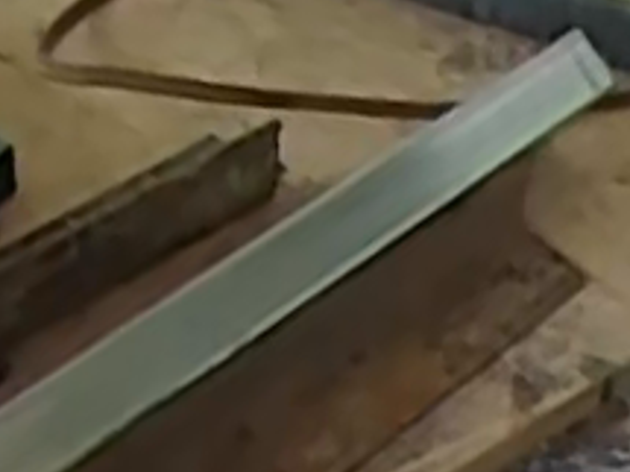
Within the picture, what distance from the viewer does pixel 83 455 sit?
0.481 m

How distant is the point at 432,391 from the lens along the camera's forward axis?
564 millimetres

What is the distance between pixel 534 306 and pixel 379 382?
6.4 cm

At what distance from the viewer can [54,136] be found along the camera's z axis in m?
0.634

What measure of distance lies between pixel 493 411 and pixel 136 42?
0.228 m

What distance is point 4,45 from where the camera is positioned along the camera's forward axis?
0.674 metres

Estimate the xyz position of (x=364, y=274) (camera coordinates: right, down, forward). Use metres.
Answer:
(0.016, 0.012, 0.542)

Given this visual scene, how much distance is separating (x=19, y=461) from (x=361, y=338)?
0.136 metres

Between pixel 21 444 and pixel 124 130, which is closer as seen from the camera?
pixel 21 444

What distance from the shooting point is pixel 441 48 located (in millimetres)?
685

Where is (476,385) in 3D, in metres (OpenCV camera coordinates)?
(0.054, 0.050, 0.551)

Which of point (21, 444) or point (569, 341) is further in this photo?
point (569, 341)

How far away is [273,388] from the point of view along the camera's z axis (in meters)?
0.531

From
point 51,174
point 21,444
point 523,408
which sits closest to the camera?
point 21,444

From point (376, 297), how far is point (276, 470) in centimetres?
7.0

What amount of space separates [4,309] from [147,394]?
76mm

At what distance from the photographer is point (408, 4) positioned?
0.701 metres

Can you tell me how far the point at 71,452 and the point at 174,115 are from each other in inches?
7.67

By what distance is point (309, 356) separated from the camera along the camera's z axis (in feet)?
1.772

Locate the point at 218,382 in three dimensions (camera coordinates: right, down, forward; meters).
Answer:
(-0.029, 0.045, 0.512)

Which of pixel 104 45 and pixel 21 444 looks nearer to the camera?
pixel 21 444

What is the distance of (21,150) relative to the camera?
24.74 inches

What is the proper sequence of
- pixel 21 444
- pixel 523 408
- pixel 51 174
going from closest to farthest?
1. pixel 21 444
2. pixel 523 408
3. pixel 51 174
